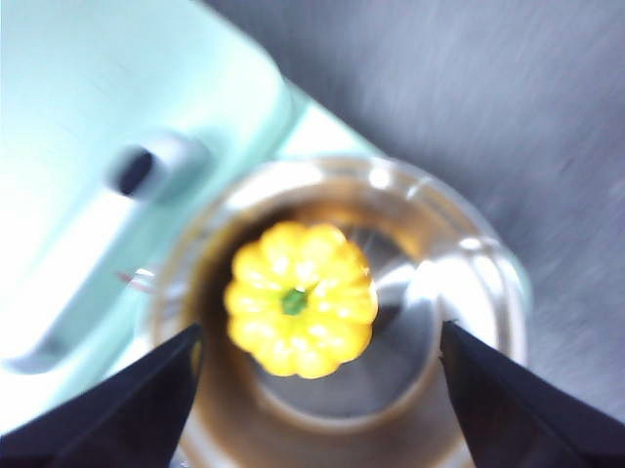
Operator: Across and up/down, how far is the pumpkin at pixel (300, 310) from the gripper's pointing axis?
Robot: It's 10 millimetres left and 39 millimetres down in the gripper's frame.
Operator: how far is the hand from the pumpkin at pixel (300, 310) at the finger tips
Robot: 88 millimetres in a straight line.
